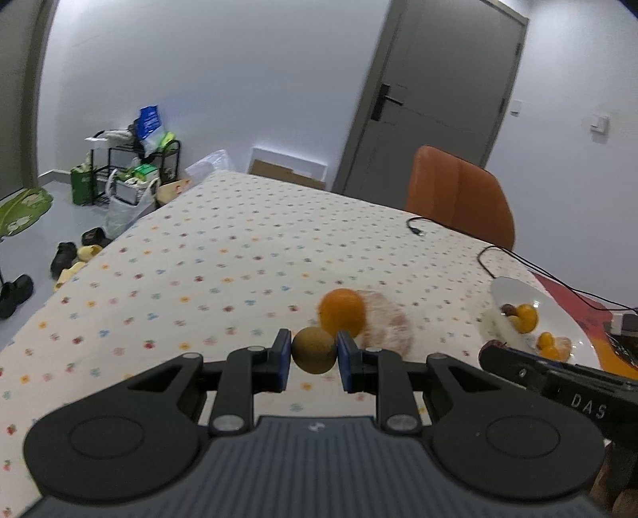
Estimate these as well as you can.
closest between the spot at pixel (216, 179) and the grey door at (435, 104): The spot at pixel (216, 179).
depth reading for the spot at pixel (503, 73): 1.31 m.
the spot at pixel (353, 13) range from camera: 1.23 m.
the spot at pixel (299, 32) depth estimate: 1.31 m.
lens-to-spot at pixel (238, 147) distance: 1.67 m.
